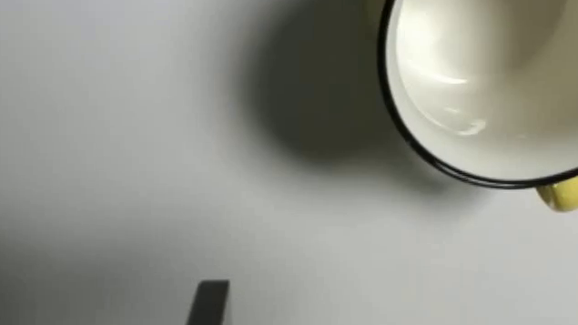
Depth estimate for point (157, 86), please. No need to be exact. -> Maybe 30 cm.
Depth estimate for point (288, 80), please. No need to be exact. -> Maybe 30 cm.
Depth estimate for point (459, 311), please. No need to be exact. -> Maybe 36 cm.
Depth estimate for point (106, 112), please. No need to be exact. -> Maybe 30 cm.
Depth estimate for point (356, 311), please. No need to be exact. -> Maybe 36 cm.
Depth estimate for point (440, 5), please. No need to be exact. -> Maybe 28 cm.
